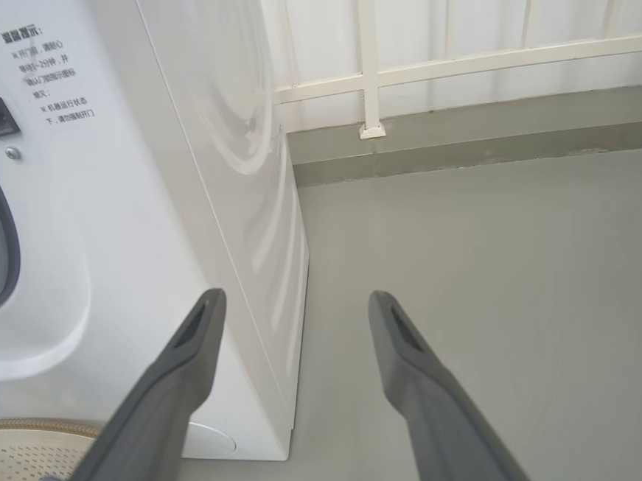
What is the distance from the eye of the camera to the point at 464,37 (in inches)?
36.24

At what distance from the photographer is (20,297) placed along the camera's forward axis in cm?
29.0

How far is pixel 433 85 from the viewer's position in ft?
3.44

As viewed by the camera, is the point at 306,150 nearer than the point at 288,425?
No

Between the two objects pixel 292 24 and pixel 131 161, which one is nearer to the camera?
pixel 131 161

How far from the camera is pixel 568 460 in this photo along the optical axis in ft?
1.37

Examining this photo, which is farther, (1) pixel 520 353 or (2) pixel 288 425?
(1) pixel 520 353

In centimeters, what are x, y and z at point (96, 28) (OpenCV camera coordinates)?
(-10.1, -9.7, 15.2)

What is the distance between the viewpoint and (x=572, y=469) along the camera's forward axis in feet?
1.34

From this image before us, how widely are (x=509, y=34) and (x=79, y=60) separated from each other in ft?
3.39

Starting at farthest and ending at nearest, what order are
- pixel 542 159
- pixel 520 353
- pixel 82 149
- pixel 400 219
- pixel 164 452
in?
pixel 542 159
pixel 400 219
pixel 520 353
pixel 82 149
pixel 164 452

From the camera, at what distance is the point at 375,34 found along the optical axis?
859mm

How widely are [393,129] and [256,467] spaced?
893mm

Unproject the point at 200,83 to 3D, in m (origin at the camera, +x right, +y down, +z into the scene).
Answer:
(-0.089, -0.115, 0.258)

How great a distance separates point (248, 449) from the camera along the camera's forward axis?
40.2 centimetres

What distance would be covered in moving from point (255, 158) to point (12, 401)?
0.39 m

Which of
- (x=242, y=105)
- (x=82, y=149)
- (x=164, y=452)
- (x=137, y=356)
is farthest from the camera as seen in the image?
(x=242, y=105)

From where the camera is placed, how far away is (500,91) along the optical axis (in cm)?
105.8

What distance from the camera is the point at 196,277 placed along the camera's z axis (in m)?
0.24

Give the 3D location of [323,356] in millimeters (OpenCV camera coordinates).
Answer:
(2, 181, 567)

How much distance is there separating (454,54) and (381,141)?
0.27m

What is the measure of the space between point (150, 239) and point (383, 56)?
904 millimetres

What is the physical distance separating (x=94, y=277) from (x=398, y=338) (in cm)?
23.7
